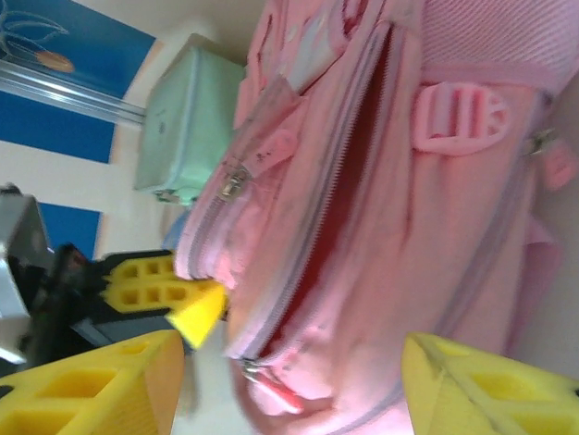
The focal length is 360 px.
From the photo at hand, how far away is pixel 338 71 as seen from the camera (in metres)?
0.180

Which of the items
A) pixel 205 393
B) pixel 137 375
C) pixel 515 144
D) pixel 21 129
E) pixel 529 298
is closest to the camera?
pixel 137 375

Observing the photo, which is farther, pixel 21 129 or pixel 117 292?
pixel 21 129

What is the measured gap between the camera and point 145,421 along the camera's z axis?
71 mm

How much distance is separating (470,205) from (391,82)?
0.228 feet

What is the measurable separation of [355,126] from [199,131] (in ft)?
1.334

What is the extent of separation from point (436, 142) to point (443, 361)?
0.117 meters

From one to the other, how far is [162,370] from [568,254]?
0.711 feet

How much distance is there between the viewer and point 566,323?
0.193 metres

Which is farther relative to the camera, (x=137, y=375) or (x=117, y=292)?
(x=117, y=292)

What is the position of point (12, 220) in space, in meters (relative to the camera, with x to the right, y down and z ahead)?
(-0.119, 0.001, 0.154)

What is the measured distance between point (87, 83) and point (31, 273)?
0.707 m

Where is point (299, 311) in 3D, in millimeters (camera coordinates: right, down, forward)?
(5, 47, 183)

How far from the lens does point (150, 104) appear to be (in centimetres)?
71.7

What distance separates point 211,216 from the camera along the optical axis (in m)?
0.180

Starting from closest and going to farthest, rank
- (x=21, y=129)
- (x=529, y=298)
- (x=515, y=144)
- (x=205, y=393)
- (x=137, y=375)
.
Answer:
(x=137, y=375), (x=515, y=144), (x=529, y=298), (x=205, y=393), (x=21, y=129)

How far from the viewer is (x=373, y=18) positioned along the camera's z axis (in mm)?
180

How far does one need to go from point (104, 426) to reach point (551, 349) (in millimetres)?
225

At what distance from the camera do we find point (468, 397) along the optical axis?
6.0cm

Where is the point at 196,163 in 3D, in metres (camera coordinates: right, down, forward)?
(-0.139, -0.081, 0.542)

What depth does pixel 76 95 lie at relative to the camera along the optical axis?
2.476 ft

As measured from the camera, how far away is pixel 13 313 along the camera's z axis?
16.9 centimetres

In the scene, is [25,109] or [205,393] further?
[25,109]
